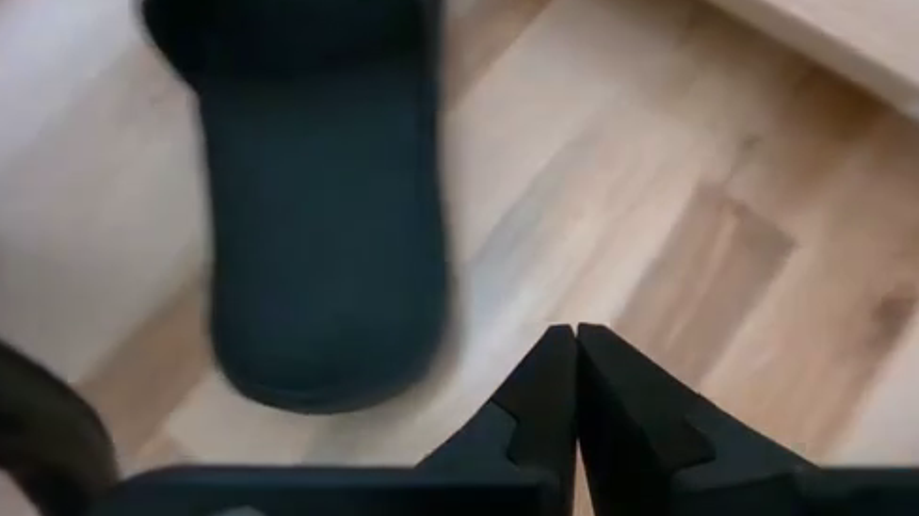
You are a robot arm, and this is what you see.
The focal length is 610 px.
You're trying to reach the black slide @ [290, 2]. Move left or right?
Left.
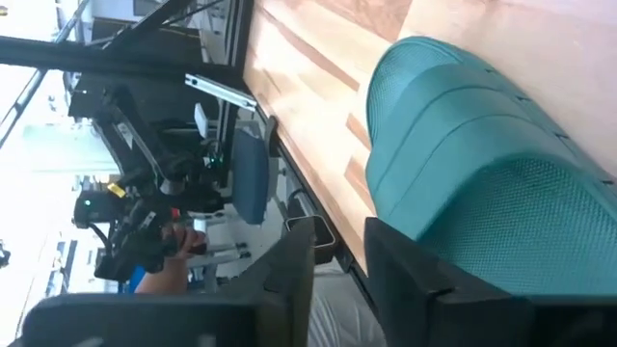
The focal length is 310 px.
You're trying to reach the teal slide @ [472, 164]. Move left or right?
Right.
